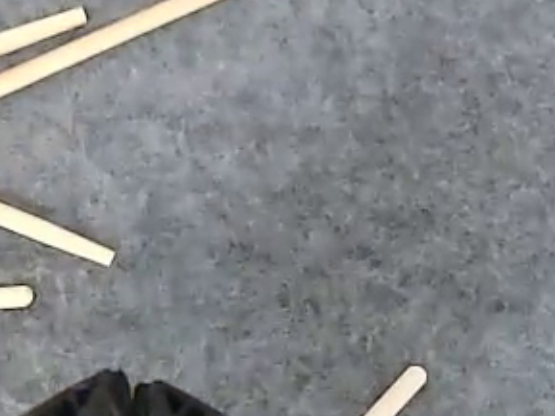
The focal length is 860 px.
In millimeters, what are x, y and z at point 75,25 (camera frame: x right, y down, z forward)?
(-53, -48, 229)

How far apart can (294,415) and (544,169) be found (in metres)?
0.096

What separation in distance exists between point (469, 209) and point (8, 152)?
12.4 cm

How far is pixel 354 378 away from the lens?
0.738ft

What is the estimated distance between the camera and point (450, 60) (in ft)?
0.813

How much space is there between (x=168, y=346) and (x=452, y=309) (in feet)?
0.249

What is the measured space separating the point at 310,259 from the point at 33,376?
78mm

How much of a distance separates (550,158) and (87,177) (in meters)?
0.126

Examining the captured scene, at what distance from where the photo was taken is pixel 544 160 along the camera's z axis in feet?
0.808

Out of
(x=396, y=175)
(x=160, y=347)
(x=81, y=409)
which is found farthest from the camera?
(x=396, y=175)

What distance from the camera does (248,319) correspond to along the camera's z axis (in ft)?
0.733

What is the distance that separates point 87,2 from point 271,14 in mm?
50

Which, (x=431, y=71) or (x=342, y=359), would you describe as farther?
(x=431, y=71)

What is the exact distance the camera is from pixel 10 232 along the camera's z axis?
0.714 ft

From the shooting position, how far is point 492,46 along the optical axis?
9.87 inches

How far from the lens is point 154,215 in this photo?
0.225 metres

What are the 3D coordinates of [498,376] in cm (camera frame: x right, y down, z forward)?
(5.8, 4.5, 23.2)

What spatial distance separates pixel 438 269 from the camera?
23.5 centimetres

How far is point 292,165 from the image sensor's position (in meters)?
0.234

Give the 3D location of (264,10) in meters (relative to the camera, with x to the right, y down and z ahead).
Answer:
(-0.004, -0.054, 0.242)

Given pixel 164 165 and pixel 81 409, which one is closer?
pixel 81 409

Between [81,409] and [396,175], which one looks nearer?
[81,409]

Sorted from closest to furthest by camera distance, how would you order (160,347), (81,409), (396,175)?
(81,409)
(160,347)
(396,175)
